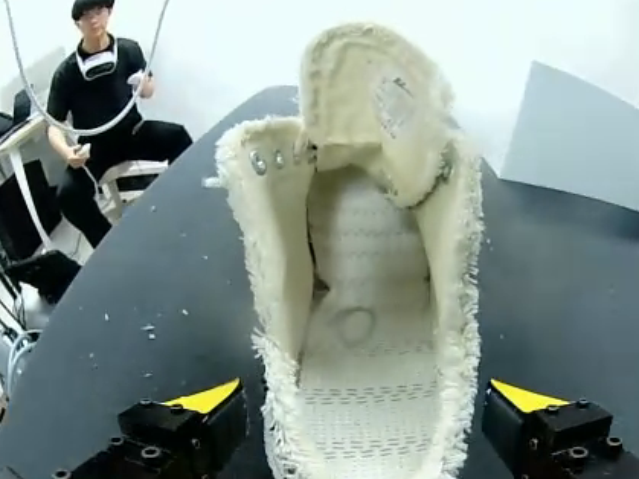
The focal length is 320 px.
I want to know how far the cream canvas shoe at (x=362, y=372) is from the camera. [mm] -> 134 millimeters
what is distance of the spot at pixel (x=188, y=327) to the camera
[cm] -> 16.6 centimeters
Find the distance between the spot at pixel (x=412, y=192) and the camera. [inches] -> 5.6 inches
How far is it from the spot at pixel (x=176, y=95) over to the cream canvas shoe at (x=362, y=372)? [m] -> 1.855 meters
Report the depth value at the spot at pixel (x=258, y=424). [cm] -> 12.3 centimeters
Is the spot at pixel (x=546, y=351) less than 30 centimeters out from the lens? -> yes
